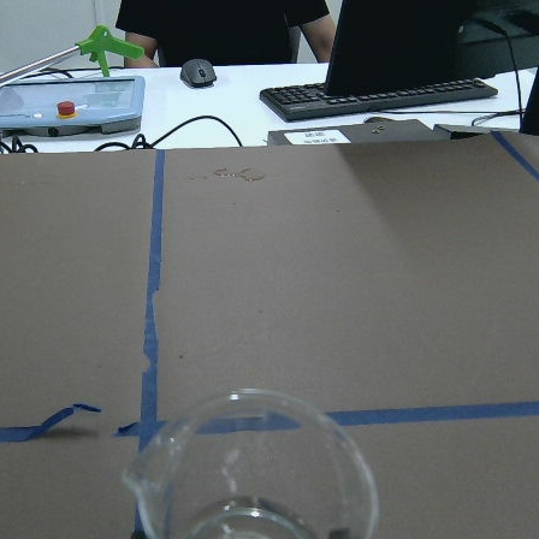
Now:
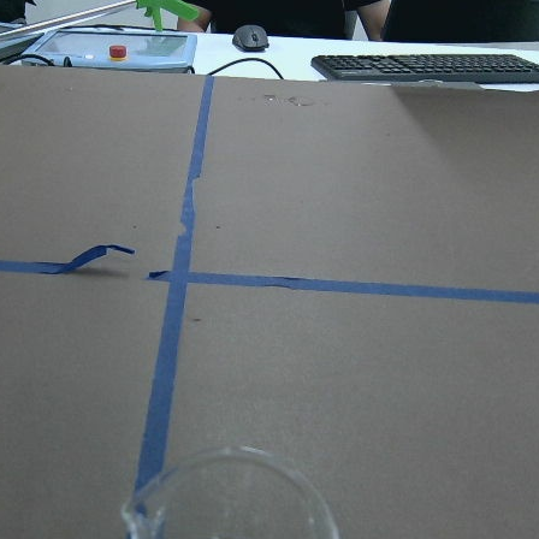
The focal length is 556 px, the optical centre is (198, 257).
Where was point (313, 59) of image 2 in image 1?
[261, 92]
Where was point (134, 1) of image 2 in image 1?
[77, 48]
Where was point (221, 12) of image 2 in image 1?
[168, 39]
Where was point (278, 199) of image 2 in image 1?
[237, 310]
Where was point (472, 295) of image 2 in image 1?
[428, 415]
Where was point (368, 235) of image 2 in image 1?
[327, 348]
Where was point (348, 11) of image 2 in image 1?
[291, 27]
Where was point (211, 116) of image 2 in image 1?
[165, 205]
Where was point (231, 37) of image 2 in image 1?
[179, 72]
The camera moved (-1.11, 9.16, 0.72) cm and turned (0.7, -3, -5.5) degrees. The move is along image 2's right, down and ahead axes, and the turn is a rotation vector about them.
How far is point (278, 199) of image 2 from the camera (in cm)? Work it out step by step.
In image 1: (237, 310)
Lens distortion: small
Without the rotation = (237, 310) rotated by (-0.7, 3, 5.5) degrees = (261, 322)
Shift in y = 322 - 199 = 123 px
Pixels from centre = 322 - 257 = 65 px
Depth = (focal length * move down - pixels from centre * move ahead) / shift = (556 * 9.16 - 65 * 0.72) / 123 = (5092.96 - 46.8) / 123 = 5046.16 / 123 = 41.0 cm
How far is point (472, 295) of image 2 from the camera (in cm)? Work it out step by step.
In image 1: (428, 415)
Lens distortion: small
Without the rotation = (428, 415) rotated by (-0.7, 3, 5.5) degrees = (447, 449)
Shift in y = 449 - 295 = 154 px
Pixels from centre = 449 - 257 = 192 px
Depth = (focal length * move down - pixels from centre * move ahead) / shift = (556 * 9.16 - 192 * 0.72) / 154 = (5092.96 - 138.24) / 154 = 4954.72 / 154 = 32.2 cm
